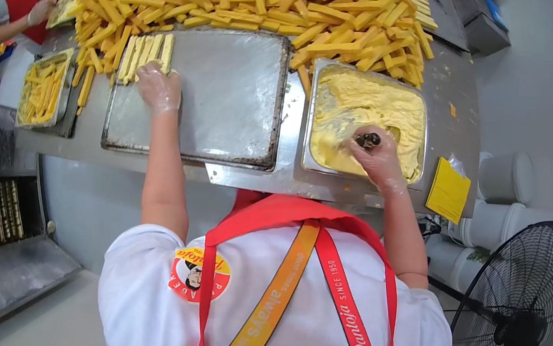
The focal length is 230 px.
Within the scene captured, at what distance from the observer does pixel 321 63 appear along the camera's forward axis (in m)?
0.49

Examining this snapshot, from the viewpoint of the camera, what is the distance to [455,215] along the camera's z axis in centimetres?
57.5

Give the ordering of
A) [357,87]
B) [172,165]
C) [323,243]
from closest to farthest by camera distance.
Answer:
[323,243]
[172,165]
[357,87]

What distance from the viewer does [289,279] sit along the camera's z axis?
22.0 centimetres

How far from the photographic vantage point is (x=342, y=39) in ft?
1.58

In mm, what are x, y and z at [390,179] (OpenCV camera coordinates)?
(197, 11, 369)

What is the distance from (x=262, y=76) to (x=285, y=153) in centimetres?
19.4

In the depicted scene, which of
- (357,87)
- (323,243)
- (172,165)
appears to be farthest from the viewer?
(357,87)

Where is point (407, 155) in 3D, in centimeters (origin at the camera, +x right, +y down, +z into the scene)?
(32.2, -4.3, 50.6)

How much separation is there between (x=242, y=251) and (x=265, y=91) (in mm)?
397

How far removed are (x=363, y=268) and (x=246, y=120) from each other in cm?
39.9

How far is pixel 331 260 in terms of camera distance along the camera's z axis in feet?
0.82

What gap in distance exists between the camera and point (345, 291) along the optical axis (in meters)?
0.22

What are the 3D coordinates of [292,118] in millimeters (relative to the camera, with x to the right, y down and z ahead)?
(39, -131, 560)

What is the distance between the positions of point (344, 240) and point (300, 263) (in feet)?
0.25

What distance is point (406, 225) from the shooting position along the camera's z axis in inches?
14.09

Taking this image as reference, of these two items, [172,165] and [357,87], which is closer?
[172,165]

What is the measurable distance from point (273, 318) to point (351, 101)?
1.657 ft

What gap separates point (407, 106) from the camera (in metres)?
0.52

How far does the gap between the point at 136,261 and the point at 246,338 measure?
0.13 meters

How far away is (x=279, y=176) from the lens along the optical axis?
56.1cm
